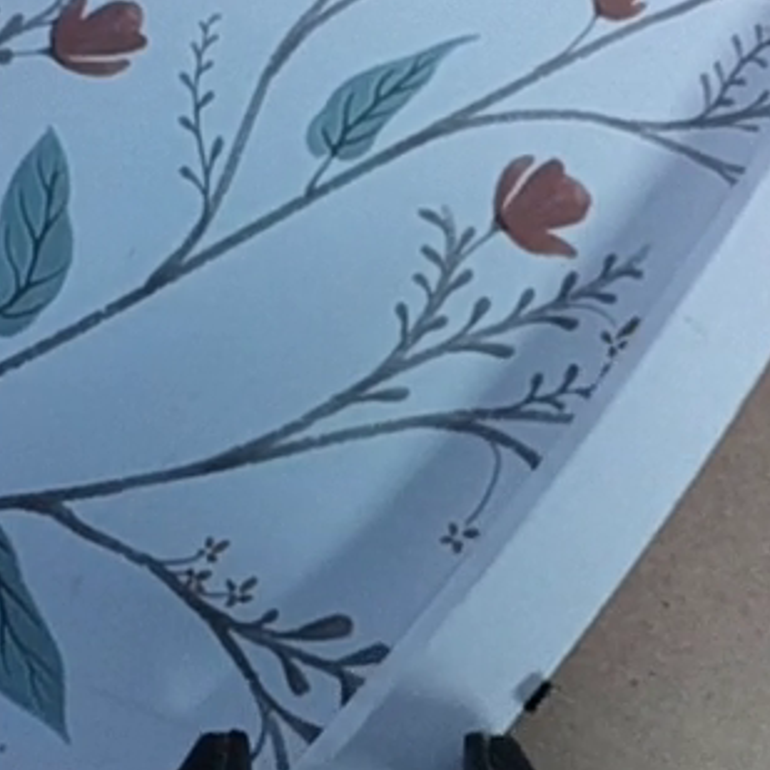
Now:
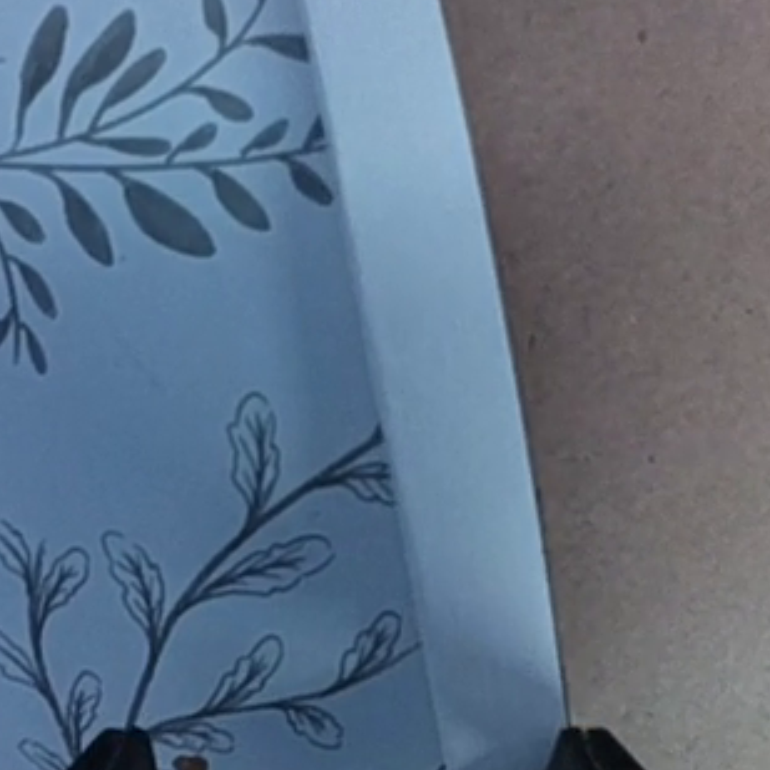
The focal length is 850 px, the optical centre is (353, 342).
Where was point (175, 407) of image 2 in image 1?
out of view
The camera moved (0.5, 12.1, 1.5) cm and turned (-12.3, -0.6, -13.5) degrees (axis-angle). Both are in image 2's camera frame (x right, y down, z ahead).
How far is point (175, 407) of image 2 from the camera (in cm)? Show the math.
In image 1: out of view, so can't triangulate
Depth ≈ 10.5 cm
